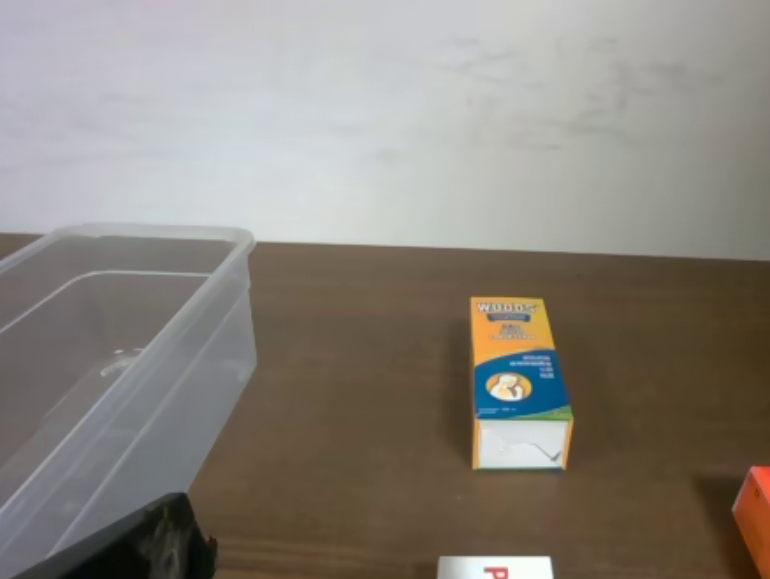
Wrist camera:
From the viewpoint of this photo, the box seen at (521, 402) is 0.334 m away.
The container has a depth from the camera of 0.402 m.
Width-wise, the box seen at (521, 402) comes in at 0.056 m.
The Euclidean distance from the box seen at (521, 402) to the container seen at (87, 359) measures 0.311 m.
